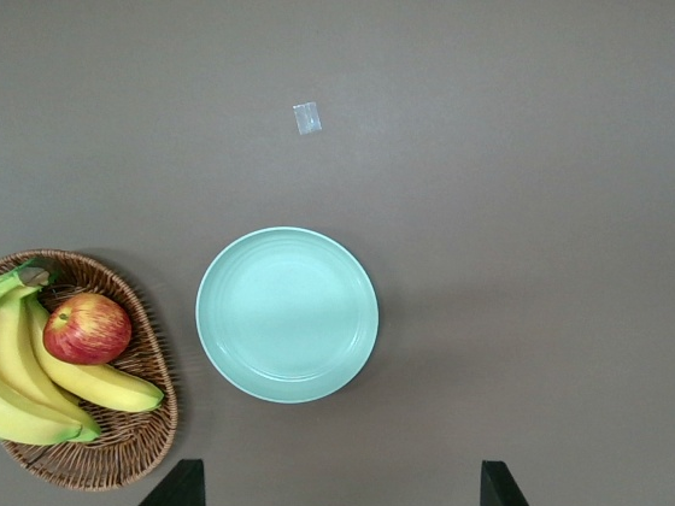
> From the camera's perspective, if the gripper moves sideways to knock the red-yellow apple aside, is the gripper side closest to the red-yellow apple its left or right?
left
> In a left-right flipped copy of this image, is the red-yellow apple to the left or right of the gripper?
right
